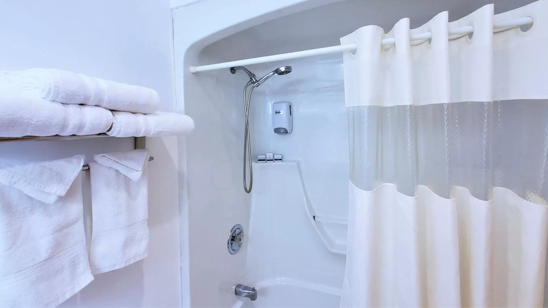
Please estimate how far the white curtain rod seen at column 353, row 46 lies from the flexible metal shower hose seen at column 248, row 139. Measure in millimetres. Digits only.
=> 838
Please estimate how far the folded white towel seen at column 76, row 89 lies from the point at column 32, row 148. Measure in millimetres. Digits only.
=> 228
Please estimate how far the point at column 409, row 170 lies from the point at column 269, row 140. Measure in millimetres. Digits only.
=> 1011
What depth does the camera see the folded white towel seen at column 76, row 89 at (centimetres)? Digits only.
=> 63.4
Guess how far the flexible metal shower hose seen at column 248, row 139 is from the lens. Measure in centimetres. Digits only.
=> 153.2
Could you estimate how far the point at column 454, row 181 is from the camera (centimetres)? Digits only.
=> 86.8
